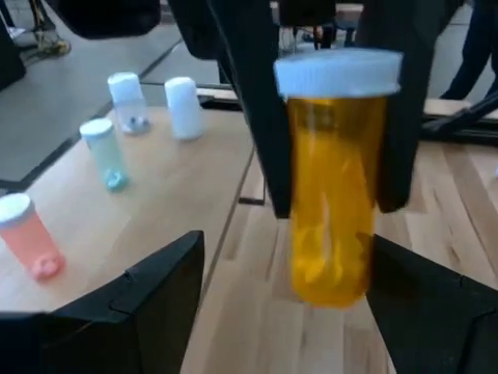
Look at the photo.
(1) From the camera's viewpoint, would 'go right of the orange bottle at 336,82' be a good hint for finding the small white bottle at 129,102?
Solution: No
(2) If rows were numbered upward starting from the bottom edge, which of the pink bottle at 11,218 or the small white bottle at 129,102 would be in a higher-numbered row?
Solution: The small white bottle
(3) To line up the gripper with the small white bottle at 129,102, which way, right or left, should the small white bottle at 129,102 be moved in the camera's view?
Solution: Right
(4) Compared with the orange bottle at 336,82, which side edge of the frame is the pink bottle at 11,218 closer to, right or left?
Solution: Left
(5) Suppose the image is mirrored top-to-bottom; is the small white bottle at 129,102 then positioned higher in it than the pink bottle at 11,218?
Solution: No
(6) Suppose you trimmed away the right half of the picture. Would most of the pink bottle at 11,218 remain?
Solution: Yes
